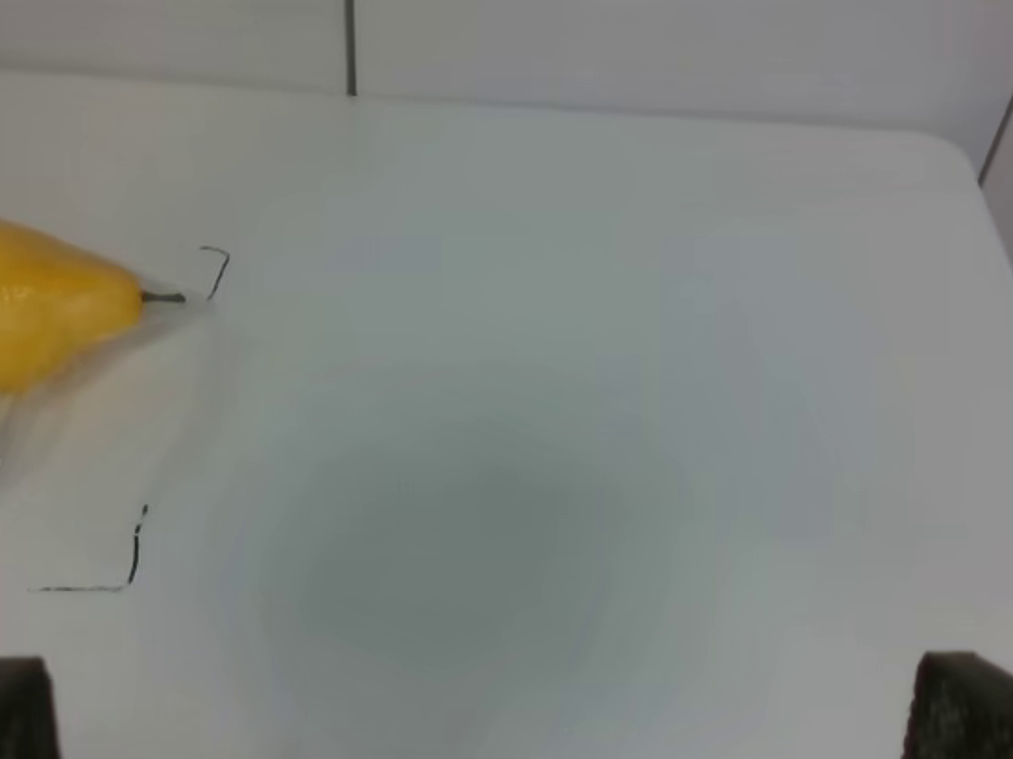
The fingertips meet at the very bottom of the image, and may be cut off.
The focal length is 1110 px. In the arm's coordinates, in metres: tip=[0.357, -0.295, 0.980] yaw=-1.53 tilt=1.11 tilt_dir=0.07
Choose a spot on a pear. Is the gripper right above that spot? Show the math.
Pear: at (17, 305)
Where the gripper would land: below the picture
Error right in the picture ≈ -0.202 m
Error up in the picture ≈ 0.319 m
Picture right, in the arm's axes = (cos(yaw), sin(yaw)) = (cos(-1.53), sin(-1.53)) = (0.041, -0.999)
Picture up, in the arm's axes = (-sin(yaw), cos(yaw)) = (0.999, 0.041)
Move = error right × picture right + error up × picture up = -0.202 × (0.041, -0.999) + 0.319 × (0.999, 0.041) = (0.310, 0.215) m
Goal = tip + move = (0.357, -0.295) + (0.310, 0.215) = (0.667, -0.080) m
Length of the move = √(0.310² + 0.215²) = 0.377 m
Lined up (within 0.02 m)? 0.377 ≥ 0.02, so no
